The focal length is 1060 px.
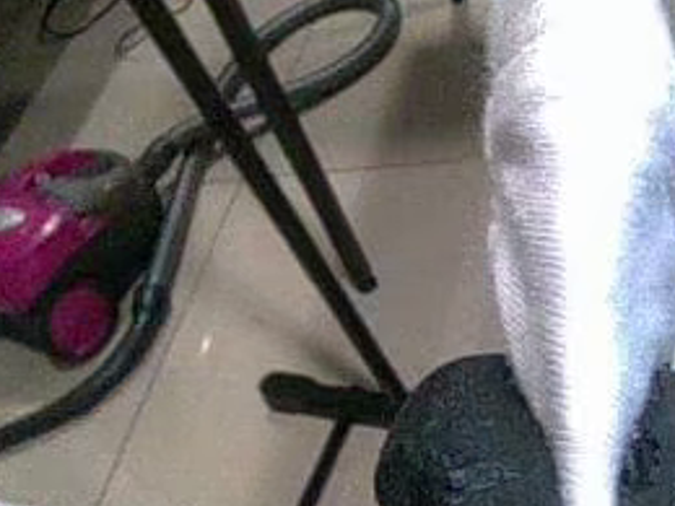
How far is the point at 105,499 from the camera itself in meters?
1.235

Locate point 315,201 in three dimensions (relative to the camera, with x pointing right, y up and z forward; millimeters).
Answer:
(-23, 55, 1202)

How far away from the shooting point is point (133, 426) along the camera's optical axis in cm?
129.2

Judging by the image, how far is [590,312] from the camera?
7.6 cm

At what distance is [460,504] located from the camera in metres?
0.066

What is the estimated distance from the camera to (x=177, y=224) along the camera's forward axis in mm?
1468

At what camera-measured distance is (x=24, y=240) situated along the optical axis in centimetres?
132.9

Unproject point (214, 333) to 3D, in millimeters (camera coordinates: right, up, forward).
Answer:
(-152, -104, 1342)

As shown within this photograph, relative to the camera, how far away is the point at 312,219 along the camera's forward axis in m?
1.421

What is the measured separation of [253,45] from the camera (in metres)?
1.067

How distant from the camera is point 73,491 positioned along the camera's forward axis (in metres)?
1.263
